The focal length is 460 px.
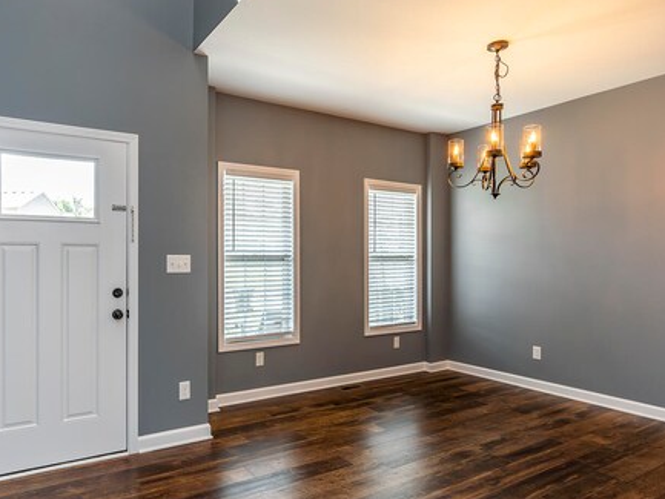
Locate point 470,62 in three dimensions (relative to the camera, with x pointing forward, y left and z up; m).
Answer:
(3.60, -0.99, 1.38)

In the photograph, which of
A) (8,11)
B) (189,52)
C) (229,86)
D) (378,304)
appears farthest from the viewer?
(378,304)

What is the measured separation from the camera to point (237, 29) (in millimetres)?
2990

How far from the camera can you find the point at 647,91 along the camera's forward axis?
4.14 metres

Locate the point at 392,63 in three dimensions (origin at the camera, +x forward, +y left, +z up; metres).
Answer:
(3.57, -0.43, 1.38)

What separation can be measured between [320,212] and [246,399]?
193cm

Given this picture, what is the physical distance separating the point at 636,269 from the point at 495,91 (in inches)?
74.8

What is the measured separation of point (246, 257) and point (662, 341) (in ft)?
11.4

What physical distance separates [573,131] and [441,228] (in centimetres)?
163

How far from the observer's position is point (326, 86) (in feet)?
13.1

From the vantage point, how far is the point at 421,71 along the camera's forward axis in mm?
3745

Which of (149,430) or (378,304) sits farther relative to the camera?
(378,304)

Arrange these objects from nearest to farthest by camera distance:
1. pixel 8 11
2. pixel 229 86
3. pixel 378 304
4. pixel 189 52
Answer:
pixel 8 11, pixel 189 52, pixel 229 86, pixel 378 304

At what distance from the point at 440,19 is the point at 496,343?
3441 mm

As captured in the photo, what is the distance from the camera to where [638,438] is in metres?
3.57

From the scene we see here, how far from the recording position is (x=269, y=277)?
4309mm

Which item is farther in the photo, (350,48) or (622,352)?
(622,352)

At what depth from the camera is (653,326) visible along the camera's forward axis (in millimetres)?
4090

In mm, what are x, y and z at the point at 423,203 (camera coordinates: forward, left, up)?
(5554, -1019, 528)

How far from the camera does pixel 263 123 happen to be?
4286mm

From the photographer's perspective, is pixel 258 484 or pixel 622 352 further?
pixel 622 352

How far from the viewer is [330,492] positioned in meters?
2.53

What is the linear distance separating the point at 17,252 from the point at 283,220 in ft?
7.63
